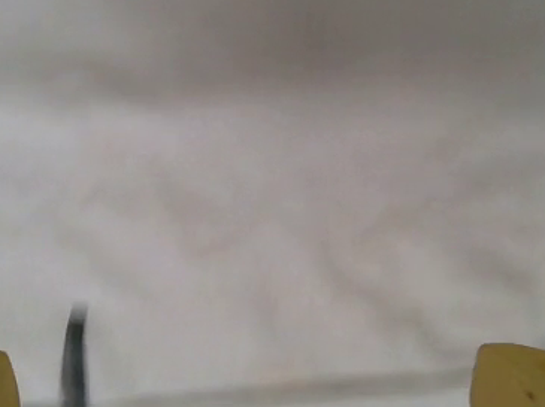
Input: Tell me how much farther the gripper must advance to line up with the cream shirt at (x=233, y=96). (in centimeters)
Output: about 15 centimeters
